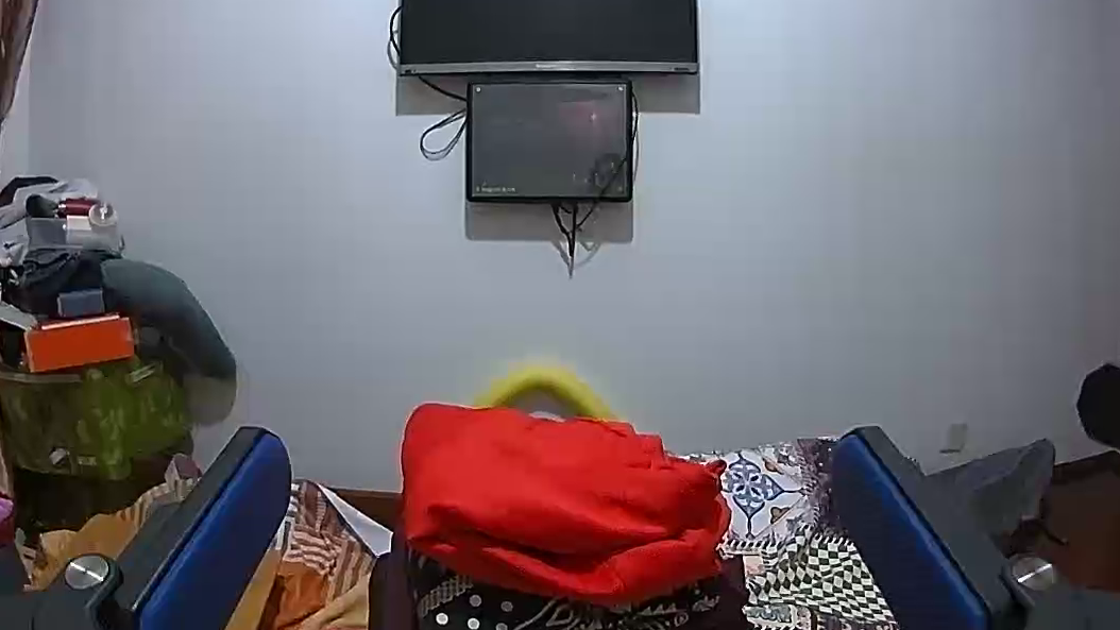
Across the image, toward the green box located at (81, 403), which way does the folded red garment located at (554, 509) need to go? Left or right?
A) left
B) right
A) left
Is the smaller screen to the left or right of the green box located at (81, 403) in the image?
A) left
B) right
B) right
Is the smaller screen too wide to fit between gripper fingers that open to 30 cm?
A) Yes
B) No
A) Yes
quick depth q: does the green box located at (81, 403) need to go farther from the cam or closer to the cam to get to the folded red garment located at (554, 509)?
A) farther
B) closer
B) closer
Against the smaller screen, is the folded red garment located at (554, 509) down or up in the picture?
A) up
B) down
B) down
